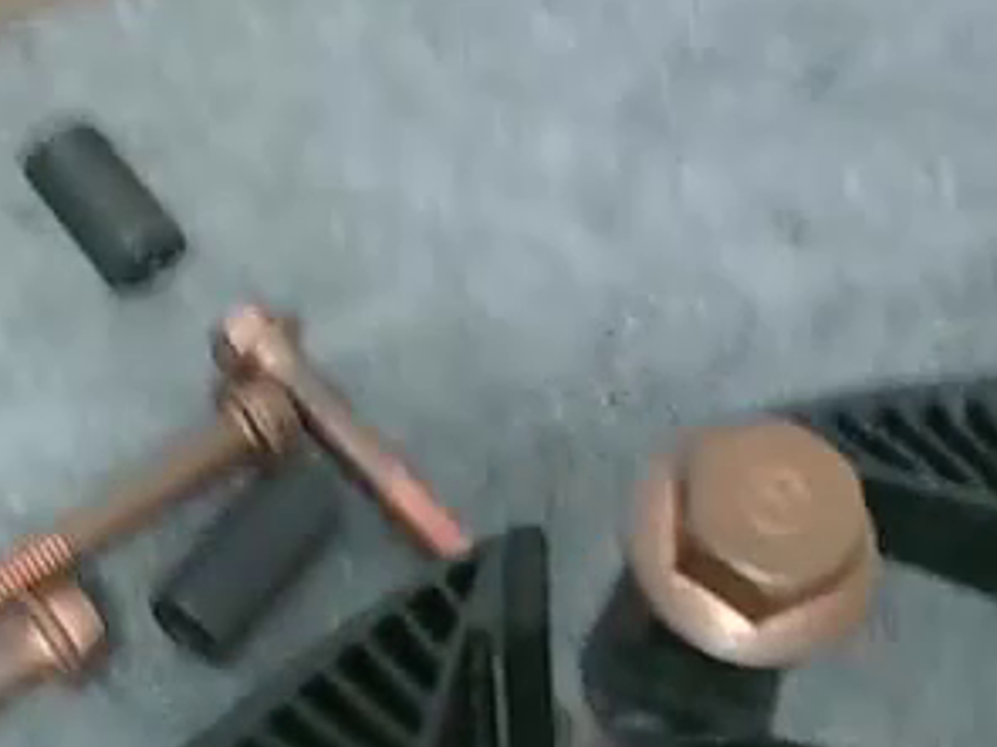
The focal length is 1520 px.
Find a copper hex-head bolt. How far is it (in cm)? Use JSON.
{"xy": [751, 552], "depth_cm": 12.4}
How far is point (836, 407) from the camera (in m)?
0.147
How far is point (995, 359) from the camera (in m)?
0.377
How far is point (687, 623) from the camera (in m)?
0.127
